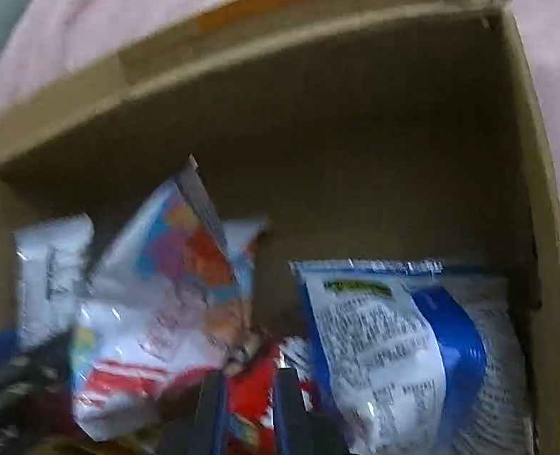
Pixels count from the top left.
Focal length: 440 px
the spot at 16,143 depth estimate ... 24.6 cm
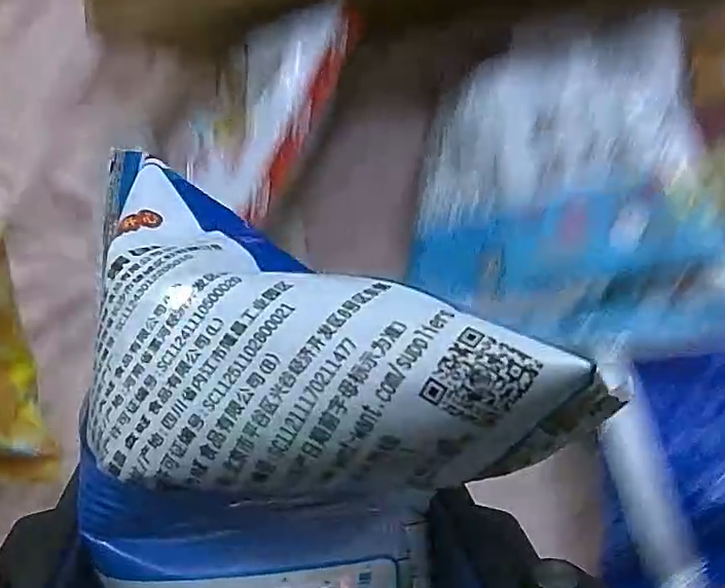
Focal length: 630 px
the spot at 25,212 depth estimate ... 32.7 cm
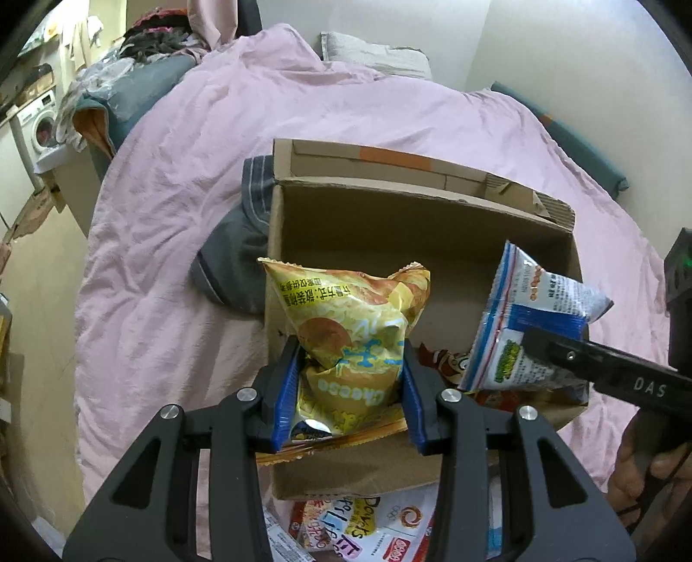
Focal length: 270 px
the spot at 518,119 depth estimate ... 74.5 cm
